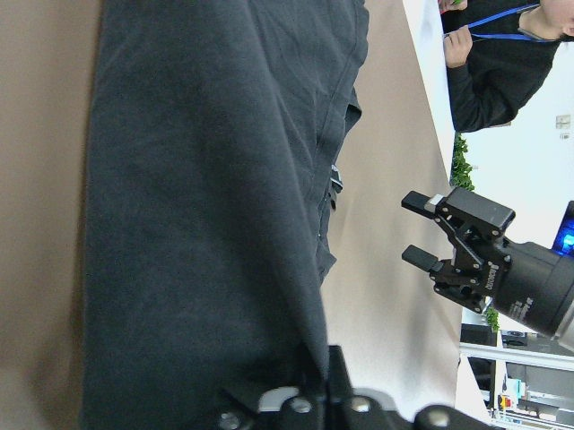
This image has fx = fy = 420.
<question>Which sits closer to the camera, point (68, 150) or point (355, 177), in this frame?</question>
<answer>point (68, 150)</answer>
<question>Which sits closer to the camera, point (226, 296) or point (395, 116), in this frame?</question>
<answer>point (226, 296)</answer>
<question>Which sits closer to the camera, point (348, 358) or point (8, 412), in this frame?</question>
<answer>point (8, 412)</answer>
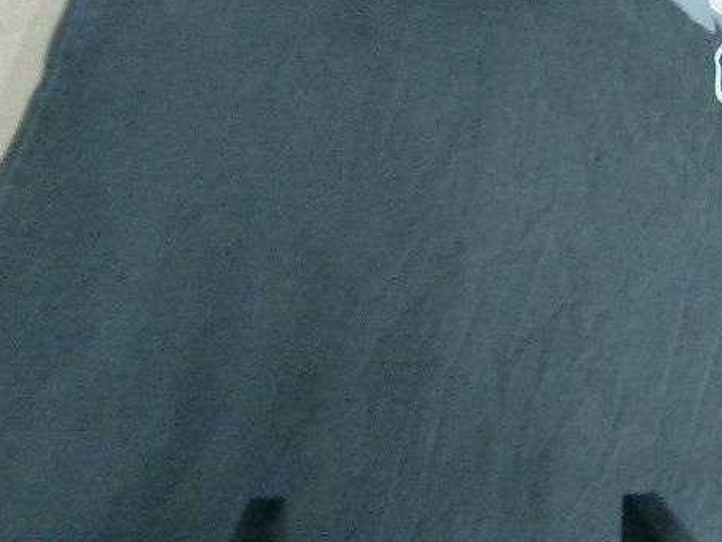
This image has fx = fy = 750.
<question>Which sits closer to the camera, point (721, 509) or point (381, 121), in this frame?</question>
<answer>point (381, 121)</answer>
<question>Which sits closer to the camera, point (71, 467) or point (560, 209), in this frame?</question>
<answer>point (71, 467)</answer>
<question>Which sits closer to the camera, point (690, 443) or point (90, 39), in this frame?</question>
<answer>point (90, 39)</answer>
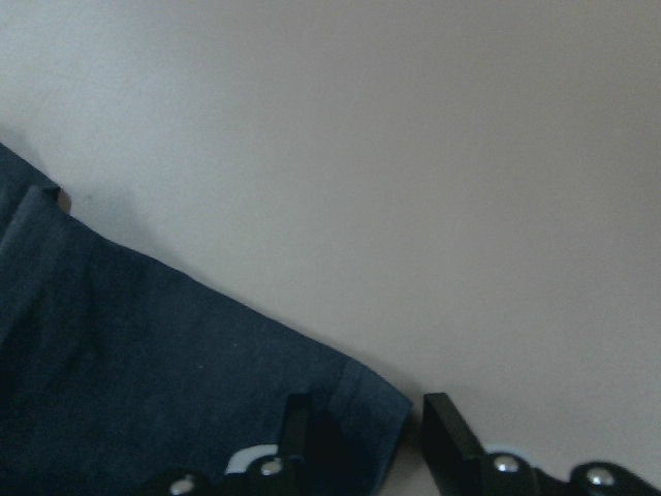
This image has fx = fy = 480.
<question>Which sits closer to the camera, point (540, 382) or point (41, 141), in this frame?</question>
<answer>point (540, 382)</answer>
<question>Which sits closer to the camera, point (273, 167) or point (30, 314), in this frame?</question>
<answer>point (30, 314)</answer>
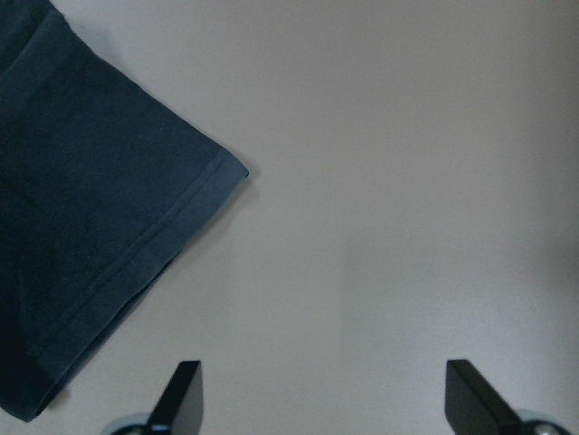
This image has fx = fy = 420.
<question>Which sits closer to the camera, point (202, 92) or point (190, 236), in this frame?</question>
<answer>point (190, 236)</answer>
